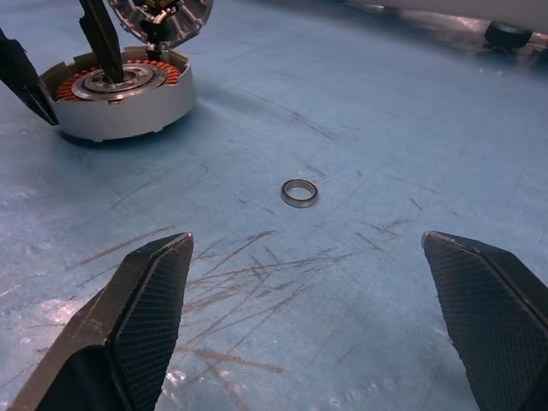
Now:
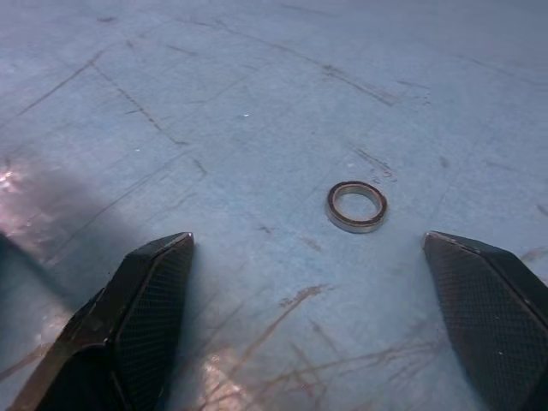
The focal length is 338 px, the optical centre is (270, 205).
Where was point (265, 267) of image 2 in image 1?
[240, 220]
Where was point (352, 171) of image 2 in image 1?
[300, 175]
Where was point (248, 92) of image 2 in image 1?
[239, 126]
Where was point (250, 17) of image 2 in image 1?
[244, 78]
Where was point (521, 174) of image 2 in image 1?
[407, 182]
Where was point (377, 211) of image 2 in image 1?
[311, 195]
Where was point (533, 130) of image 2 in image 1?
[422, 159]
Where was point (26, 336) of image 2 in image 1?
[100, 245]
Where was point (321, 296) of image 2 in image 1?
[271, 235]
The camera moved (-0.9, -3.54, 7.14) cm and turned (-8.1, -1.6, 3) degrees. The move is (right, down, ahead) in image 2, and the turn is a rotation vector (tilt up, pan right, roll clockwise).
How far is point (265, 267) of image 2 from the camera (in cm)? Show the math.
Match in image 1: (240, 220)
Lens distortion: small
Without the rotation = (240, 220) rotated by (8.1, 1.6, -3) degrees = (249, 173)
Shift in y = 173 − 267 = -94 px
Pixels from centre = 173 − 205 = -32 px
Depth = (focal length × move down − pixels from centre × move ahead) ÷ shift = (338 × (-3.54) − (-32) × 7.14) ÷ (-94) = (-1196.52 − (-228.48)) ÷ (-94) = -968.04 ÷ (-94) = 10.3 cm
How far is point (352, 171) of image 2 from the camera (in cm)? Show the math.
Match in image 1: (300, 175)
Lens distortion: small
Without the rotation = (300, 175) rotated by (8.1, 1.6, -3) degrees = (307, 124)
Shift in y = 124 − 171 = -47 px
Pixels from centre = 124 − 205 = -81 px
Depth = (focal length × move down − pixels from centre × move ahead) ÷ shift = (338 × (-3.54) − (-81) × 7.14) ÷ (-47) = (-1196.52 − (-578.34)) ÷ (-47) = -618.18 ÷ (-47) = 13.2 cm
